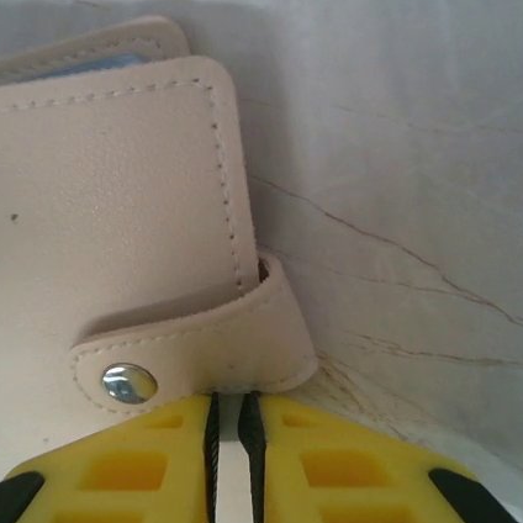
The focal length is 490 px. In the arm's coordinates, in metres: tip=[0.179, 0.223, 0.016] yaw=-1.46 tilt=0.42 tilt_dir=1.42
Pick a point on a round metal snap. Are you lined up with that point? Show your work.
Round metal snap: pixel (127, 382)
Where the gripper would land: (232, 420)
Offset right in the image: about -0.016 m
Offset up in the image: about 0.011 m
Image right, in the arm's axes = (cos(yaw), sin(yaw)) = (cos(-1.46), sin(-1.46)) = (0.111, -0.994)
Image up, in the arm's axes = (-sin(yaw), cos(yaw)) = (0.994, 0.111)
Move = offset right * image right + offset up * image up = -0.016 * (0.111, -0.994) + 0.011 * (0.994, 0.111) = (0.009, 0.017) m
Goal = tip + move = (0.179, 0.223) + (0.009, 0.017) = (0.188, 0.240) m
Distance to move = sqrt(0.009^2 + 0.017^2) = 0.019 m
Lined up (within 0.02 m)? 0.019 < 0.02, so yes
